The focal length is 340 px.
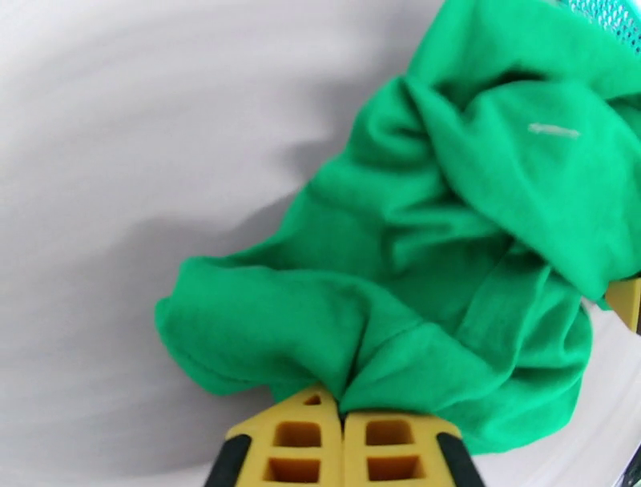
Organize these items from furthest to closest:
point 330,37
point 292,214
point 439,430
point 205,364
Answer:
point 330,37
point 292,214
point 205,364
point 439,430

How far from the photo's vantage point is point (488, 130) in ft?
0.319

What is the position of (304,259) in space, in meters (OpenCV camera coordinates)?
(-0.008, 0.007, 0.111)

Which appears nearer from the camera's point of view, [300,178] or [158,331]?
[158,331]

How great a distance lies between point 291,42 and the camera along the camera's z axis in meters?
0.139

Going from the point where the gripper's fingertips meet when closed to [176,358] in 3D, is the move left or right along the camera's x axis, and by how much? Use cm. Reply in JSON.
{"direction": "left", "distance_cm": 5.1}

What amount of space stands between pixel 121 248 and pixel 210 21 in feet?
0.373

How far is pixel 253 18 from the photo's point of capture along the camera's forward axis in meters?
0.136

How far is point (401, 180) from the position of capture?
4.21 inches

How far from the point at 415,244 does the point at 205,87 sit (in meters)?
0.104

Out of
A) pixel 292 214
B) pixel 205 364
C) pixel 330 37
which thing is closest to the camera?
pixel 205 364

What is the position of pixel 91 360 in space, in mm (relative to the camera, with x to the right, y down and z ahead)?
(-85, 44, 90)

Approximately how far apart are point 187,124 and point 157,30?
6.1cm

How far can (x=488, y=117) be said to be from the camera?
9.8cm

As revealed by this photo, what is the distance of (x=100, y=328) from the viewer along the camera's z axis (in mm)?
94

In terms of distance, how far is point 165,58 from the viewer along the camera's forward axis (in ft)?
0.389

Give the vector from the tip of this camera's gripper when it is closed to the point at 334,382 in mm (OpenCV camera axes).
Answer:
(-1, -13, -13)

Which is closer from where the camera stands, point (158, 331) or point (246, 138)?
point (158, 331)

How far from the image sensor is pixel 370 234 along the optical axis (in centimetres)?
11.2

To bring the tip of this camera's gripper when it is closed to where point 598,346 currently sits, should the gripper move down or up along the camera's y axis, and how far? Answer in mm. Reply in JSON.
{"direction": "down", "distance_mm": 33}

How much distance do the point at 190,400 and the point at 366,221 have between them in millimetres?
88

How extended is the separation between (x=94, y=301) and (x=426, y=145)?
0.426 feet

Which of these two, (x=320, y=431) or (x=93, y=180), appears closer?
(x=320, y=431)

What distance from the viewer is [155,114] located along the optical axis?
0.114m

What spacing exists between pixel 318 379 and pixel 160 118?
11.1 centimetres

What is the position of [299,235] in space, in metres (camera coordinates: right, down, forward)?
(-0.010, -0.001, 0.112)

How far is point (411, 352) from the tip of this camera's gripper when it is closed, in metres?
0.030
